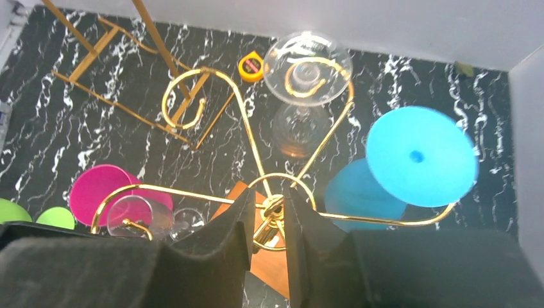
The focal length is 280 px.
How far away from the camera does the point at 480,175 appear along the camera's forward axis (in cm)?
53.3

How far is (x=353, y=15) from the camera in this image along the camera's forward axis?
21.55 inches

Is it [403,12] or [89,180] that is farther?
[403,12]

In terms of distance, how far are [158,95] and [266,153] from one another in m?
0.266

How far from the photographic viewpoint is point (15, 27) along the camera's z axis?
64.9 cm

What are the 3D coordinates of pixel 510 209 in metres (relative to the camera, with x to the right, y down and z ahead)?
(0.445, 0.099, 0.515)

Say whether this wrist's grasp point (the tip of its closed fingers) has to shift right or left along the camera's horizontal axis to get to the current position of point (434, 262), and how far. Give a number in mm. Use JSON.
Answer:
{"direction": "right", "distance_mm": 21}

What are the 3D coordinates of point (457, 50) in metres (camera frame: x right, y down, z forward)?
(0.386, -0.223, 0.576)

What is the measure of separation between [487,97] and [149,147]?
2.329 ft

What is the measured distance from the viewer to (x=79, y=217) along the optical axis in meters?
0.361

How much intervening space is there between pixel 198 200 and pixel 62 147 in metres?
0.308

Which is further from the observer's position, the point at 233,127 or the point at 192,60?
the point at 192,60

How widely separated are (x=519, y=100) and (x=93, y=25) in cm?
94.9

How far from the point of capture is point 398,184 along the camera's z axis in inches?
7.44

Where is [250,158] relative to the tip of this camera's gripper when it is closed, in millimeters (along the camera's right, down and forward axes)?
(-42, -16, 401)

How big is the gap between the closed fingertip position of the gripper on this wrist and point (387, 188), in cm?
8.9

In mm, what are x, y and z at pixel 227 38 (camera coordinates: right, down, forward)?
(-103, -270, 631)

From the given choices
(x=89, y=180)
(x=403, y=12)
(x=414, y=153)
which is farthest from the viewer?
(x=403, y=12)

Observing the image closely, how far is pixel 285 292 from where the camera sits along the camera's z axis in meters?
0.463

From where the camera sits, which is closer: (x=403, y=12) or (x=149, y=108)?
(x=403, y=12)

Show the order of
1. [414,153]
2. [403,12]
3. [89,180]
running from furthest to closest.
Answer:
[403,12]
[89,180]
[414,153]

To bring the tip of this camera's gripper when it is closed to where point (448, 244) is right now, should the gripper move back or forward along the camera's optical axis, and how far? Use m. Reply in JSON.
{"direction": "back", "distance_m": 0.115}

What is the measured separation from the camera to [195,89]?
0.540m

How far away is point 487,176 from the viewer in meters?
0.533

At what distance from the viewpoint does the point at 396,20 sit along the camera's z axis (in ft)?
1.772

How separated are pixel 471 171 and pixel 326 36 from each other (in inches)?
19.81

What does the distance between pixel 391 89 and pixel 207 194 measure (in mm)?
436
